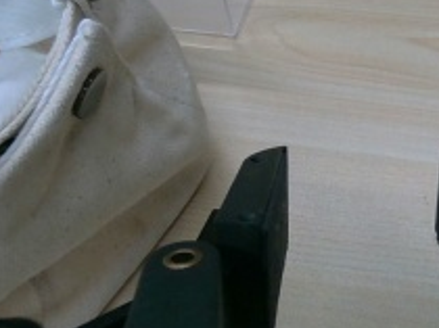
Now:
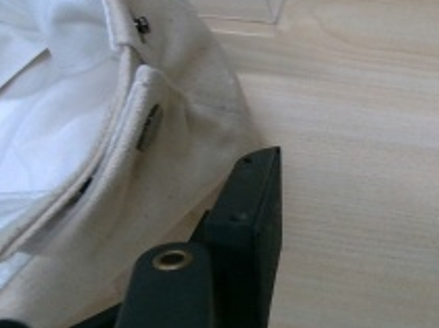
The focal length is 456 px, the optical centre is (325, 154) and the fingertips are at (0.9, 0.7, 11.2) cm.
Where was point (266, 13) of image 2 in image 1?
[227, 26]
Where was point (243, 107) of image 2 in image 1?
[198, 104]
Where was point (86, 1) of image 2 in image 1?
out of view
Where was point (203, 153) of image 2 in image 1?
[151, 141]
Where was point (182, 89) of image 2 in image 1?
[132, 69]
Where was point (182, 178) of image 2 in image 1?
[126, 163]
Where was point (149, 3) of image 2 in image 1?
out of view
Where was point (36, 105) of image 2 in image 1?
out of view
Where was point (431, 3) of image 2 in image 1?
[390, 23]
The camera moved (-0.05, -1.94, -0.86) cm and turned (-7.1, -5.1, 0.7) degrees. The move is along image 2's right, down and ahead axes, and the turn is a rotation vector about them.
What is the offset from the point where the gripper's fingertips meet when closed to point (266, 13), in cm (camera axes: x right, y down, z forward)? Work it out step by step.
Same point in image 1: (227, 26)
Lens distortion: small
Corrected for the turn = (227, 26) rotated by (7.1, 5.1, -0.7) degrees = (264, -34)
Shift in y = -34 − 13 = -47 px
Pixels from centre = -34 − 154 = -188 px
Depth = (focal length × move down − pixels from centre × move ahead) ÷ shift = (456 × (-1.94) − (-188) × (-0.86)) ÷ (-47) = (-884.64 − 161.68) ÷ (-47) = -1046.32 ÷ (-47) = 22.3 cm
Right of the camera = (x − centre x) × depth ÷ focal length = (266 − 325) × 22.3 ÷ 456 = -2.9 cm
Down from the camera = (y − centre y) × depth ÷ focal length = (13 − 154) × 22.3 ÷ 456 = -6.9 cm
Offset = (right, down, depth) − fingertips = (-2.9, -6.9, 22.3) − (0.9, 0.7, 11.2) = (-3.8, -7.6, 11.1) cm
Would the fingertips close on that exact spot? no
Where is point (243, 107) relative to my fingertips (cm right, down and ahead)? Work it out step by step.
Same point in image 1: (198, 104)
Lens distortion: small
Corrected for the turn = (198, 104) rotated by (7.1, 5.1, -0.7) degrees = (238, 49)
Shift in y = 49 − 107 = -58 px
Pixels from centre = 49 − 154 = -105 px
Depth = (focal length × move down − pixels from centre × move ahead) ÷ shift = (456 × (-1.94) − (-105) × (-0.86)) ÷ (-58) = (-884.64 − 90.3) ÷ (-58) = -974.94 ÷ (-58) = 16.8 cm
Right of the camera = (x − centre x) × depth ÷ focal length = (243 − 325) × 16.8 ÷ 456 = -3.0 cm
Down from the camera = (y − centre y) × depth ÷ focal length = (107 − 154) × 16.8 ÷ 456 = -1.7 cm
Offset = (right, down, depth) − fingertips = (-3.0, -1.7, 16.8) − (0.9, 0.7, 11.2) = (-3.9, -2.4, 5.6) cm
Would the fingertips close on that exact spot? no
